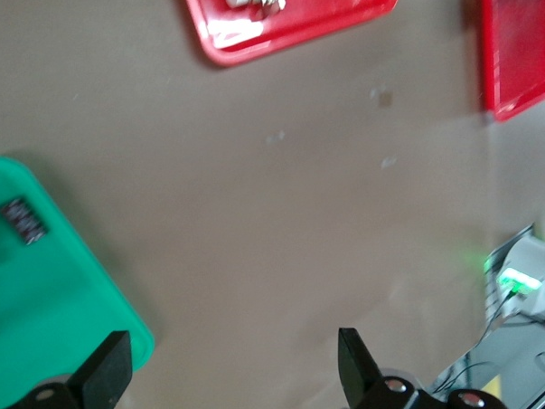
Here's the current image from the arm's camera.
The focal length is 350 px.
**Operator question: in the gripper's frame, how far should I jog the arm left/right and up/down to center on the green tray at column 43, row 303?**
Left by 26.1 centimeters, down by 8.8 centimeters.

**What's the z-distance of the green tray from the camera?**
43.8 centimeters.

